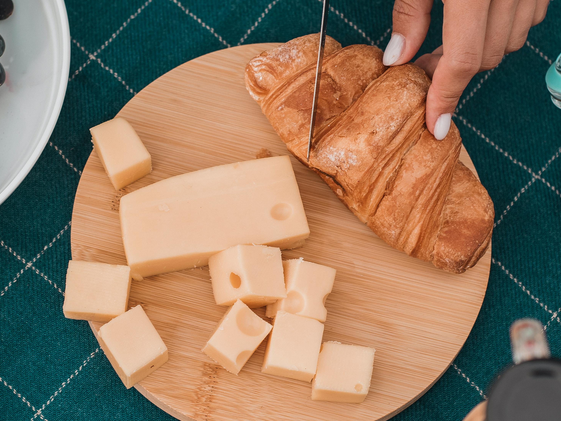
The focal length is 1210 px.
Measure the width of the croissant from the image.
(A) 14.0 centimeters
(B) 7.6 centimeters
B

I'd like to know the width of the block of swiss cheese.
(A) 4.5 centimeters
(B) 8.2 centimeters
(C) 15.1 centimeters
A

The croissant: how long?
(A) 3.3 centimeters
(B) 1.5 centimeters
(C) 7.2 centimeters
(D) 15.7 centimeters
D

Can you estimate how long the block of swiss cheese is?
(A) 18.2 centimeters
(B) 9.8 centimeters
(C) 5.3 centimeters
B

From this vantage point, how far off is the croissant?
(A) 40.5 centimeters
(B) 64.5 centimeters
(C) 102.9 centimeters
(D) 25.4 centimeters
B

